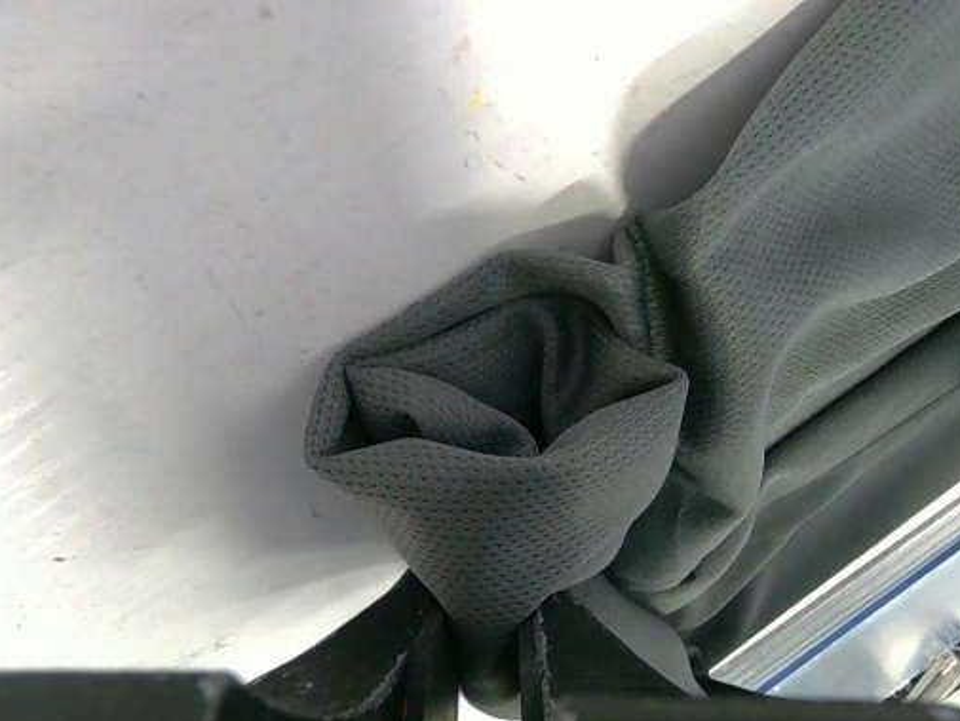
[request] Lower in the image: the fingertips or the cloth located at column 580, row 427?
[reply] The fingertips
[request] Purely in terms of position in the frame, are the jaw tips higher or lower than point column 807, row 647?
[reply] Higher
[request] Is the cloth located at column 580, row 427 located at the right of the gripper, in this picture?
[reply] Yes
